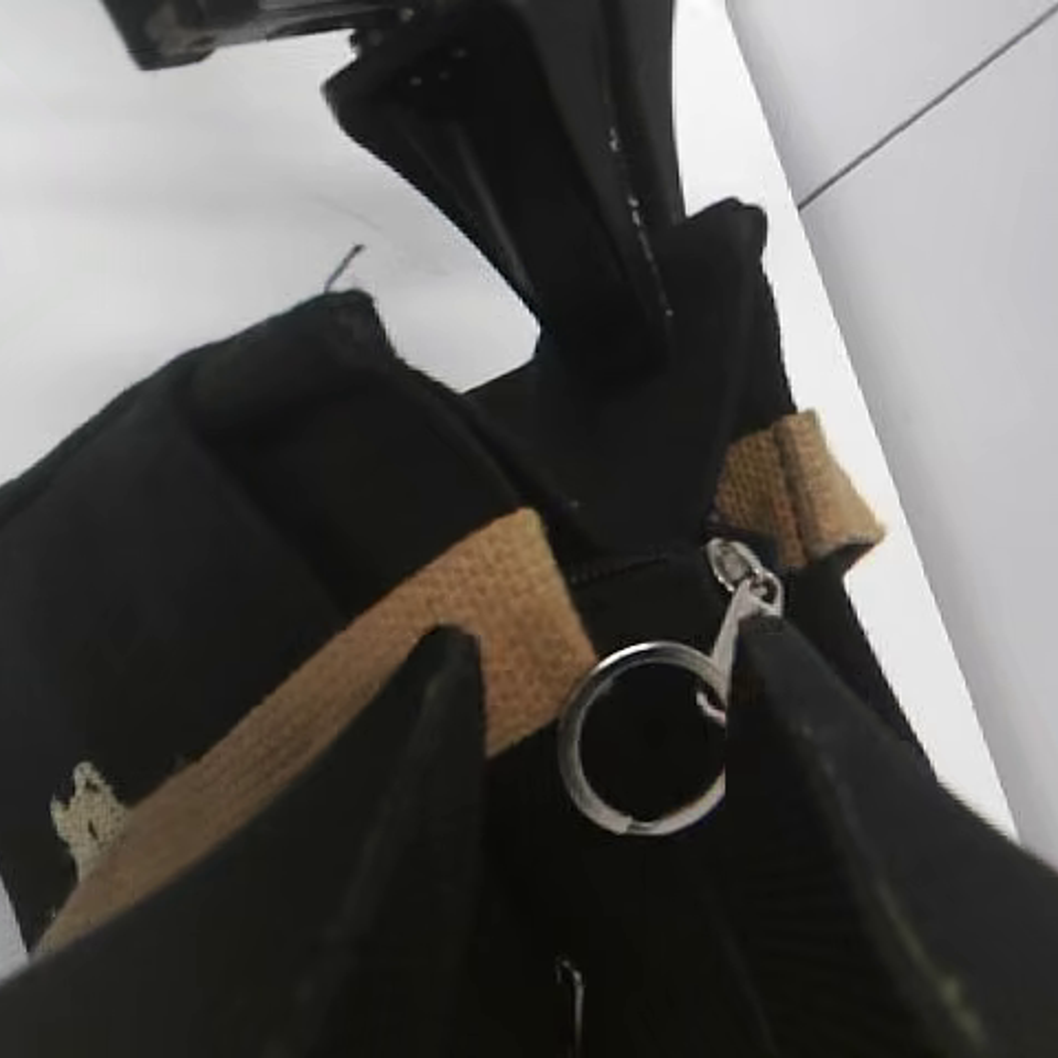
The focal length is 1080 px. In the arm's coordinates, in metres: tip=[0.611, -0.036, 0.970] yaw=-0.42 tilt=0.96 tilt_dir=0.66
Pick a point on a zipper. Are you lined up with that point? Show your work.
Zipper: pixel (642, 739)
Going straight down, the gripper lands at: (544, 734)
Error right in the picture: about 0.016 m
Error up in the picture: about 0.002 m
Picture right, in the arm's axes = (cos(yaw), sin(yaw)) = (cos(-0.42), sin(-0.42)) = (0.913, -0.408)
Picture up, in the arm's axes = (-sin(yaw), cos(yaw)) = (0.408, 0.913)
Move = error right * picture right + error up * picture up = 0.016 * (0.913, -0.408) + 0.002 * (0.408, 0.913) = (0.015, -0.005) m
Goal = tip + move = (0.611, -0.036) + (0.015, -0.005) = (0.626, -0.041) m
Length of the move = sqrt(0.015^2 + (-0.005)^2) = 0.016 m
Lined up (within 0.02 m)? 0.016 < 0.02, so yes
